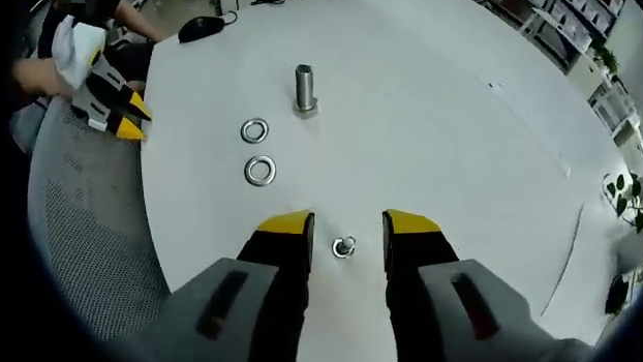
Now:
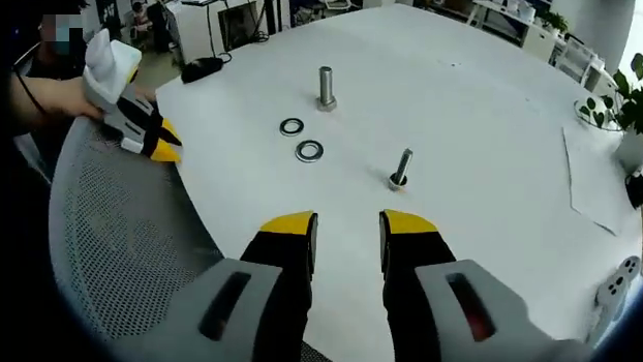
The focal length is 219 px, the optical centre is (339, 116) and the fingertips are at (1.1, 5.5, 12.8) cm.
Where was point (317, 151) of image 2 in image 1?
[267, 174]
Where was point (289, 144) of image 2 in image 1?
[244, 153]
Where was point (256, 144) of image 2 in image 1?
[213, 142]
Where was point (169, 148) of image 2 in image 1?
[133, 127]
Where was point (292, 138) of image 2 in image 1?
[250, 145]
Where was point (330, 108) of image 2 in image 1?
[307, 114]
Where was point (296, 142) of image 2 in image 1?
[251, 153]
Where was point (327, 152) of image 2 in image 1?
[277, 176]
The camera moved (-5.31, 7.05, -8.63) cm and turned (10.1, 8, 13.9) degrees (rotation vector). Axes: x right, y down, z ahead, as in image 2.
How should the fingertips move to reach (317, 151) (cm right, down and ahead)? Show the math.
Match in image 1: (267, 174)
Lens distortion: small
Without the rotation = (267, 174) rotated by (-10.1, -8, -13.9) degrees = (248, 244)
Parallax in y = 244 - 151 = 93 px
Pixels from centre = 244 - 116 = 128 px
Depth = (focal length × move down - pixels from centre × move ahead) / parallax = (219 × 7.05 - 128 × (-8.63)) / 93 = (1543.95 - (-1104.64)) / 93 = 2648.59 / 93 = 28.5 cm
Right of the camera = (x - centre x) × depth / focal length = (317 - 339) × 28.5 / 219 = -2.9 cm
Down from the camera = (y - centre y) × depth / focal length = (151 - 116) × 28.5 / 219 = 4.6 cm
Offset = (right, down, depth) - fingertips = (-2.9, 4.6, 28.5) - (1.1, 5.5, 12.8) = (-4.0, -0.9, 15.7) cm
Would closing now pinch that exact spot? no
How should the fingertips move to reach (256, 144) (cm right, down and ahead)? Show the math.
Match in image 1: (213, 142)
Lens distortion: too large to triangulate
Estimated depth ≈ 28.6 cm
Right of the camera ≈ -11.4 cm
Down from the camera ≈ 3.8 cm
Offset = (right, down, depth) - fingertips = (-11.4, 3.8, 28.6) - (1.1, 5.5, 12.8) = (-12.5, -1.7, 15.8) cm
Would closing now pinch that exact spot? no
